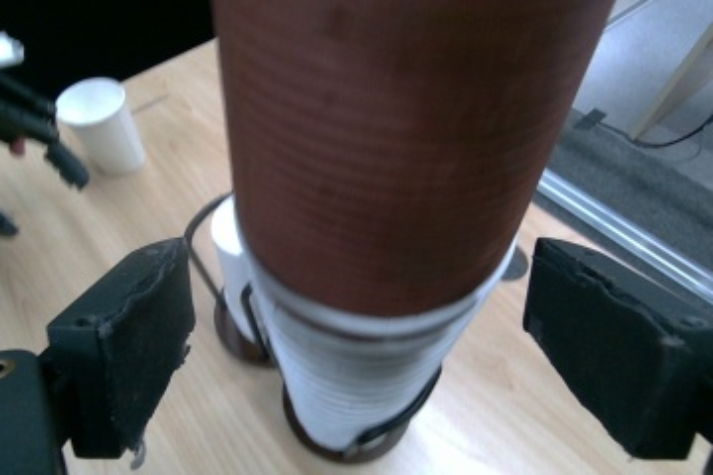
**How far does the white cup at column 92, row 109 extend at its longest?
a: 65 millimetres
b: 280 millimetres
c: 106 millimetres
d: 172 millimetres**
c

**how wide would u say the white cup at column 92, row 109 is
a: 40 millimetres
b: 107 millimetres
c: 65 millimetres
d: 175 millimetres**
c

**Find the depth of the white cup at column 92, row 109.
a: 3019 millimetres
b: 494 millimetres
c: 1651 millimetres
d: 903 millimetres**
b

